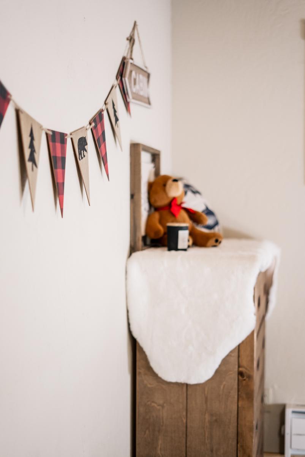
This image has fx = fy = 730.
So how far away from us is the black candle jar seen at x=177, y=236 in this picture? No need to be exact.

approx. 2.4 metres

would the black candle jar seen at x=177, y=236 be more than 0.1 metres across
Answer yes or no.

no

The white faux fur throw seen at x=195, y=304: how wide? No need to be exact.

approx. 0.5 metres

